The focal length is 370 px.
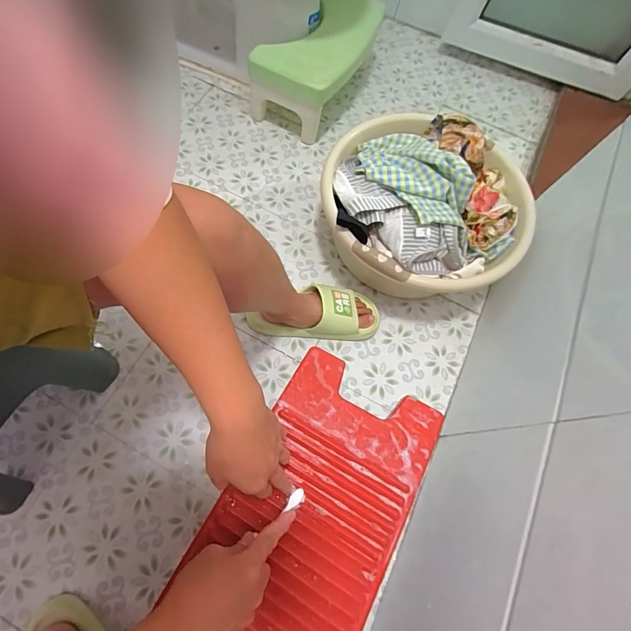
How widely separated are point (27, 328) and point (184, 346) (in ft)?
0.71

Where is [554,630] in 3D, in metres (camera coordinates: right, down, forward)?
(0.232, 0.309, 0.384)

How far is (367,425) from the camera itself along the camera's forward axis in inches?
18.82

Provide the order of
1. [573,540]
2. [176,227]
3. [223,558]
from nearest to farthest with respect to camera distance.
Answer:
[176,227]
[223,558]
[573,540]

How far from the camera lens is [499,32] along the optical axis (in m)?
1.11

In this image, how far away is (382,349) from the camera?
0.81 meters

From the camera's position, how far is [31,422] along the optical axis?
643 mm

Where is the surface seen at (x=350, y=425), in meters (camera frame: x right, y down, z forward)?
(0.042, 0.141, 0.475)

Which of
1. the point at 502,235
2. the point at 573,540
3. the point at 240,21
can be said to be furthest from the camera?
the point at 240,21

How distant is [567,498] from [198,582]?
1.325 ft

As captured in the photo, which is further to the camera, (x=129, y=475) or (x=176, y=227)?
(x=129, y=475)

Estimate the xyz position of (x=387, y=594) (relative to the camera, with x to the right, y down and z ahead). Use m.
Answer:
(0.123, 0.488, 0.654)

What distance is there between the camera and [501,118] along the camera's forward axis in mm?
1147

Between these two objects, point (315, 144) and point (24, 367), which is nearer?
point (24, 367)

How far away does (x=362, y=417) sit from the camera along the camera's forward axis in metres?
0.48

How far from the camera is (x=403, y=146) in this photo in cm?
82.7

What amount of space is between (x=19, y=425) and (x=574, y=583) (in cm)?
85.6

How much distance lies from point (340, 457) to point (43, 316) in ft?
1.22

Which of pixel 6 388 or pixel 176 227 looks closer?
pixel 176 227

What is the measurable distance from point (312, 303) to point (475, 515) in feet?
1.59

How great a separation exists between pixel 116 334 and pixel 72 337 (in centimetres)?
30.5

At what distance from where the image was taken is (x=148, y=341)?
2.410ft

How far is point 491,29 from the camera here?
1120mm
